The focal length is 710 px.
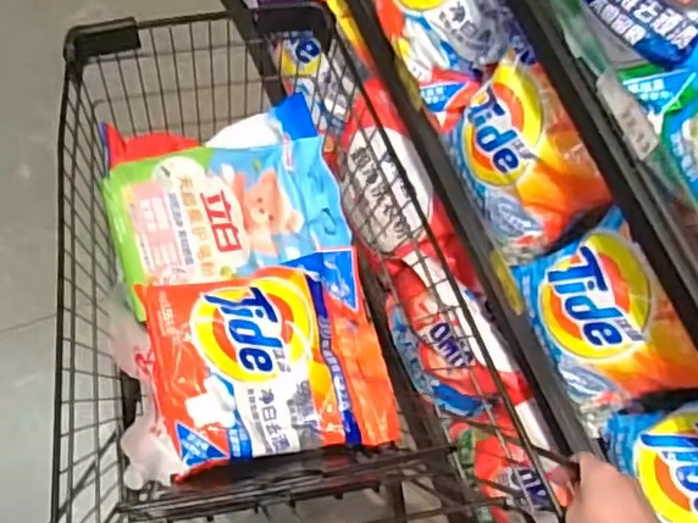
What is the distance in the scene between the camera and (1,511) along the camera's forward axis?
127.1cm

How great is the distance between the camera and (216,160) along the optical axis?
3.177 ft

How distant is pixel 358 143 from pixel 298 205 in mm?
312

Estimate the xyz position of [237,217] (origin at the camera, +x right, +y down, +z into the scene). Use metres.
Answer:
(-0.156, -0.056, 0.969)

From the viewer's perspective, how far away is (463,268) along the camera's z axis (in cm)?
116.4

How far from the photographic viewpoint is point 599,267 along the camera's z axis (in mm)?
843

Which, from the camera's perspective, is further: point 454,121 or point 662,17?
point 454,121

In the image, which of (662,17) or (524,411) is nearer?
(662,17)

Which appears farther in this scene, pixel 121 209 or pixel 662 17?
pixel 121 209

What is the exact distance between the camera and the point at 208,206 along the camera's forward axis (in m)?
0.95

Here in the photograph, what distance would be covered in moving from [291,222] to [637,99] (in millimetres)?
460

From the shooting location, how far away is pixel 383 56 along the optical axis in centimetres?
118.3

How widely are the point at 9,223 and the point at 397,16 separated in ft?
2.92

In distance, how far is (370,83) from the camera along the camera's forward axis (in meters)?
1.26

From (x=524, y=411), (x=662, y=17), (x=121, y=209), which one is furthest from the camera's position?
(x=524, y=411)

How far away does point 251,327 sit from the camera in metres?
0.86

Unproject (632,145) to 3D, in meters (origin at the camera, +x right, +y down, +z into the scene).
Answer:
(0.258, -0.102, 0.717)

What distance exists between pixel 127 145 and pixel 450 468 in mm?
751

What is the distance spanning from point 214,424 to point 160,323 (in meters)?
0.15

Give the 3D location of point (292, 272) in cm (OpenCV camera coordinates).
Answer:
(-7.6, 1.7, 91.4)

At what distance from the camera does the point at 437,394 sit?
1.22 metres

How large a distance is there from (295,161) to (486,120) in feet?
0.85

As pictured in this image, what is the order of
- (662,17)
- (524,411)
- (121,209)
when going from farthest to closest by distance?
(524,411), (121,209), (662,17)
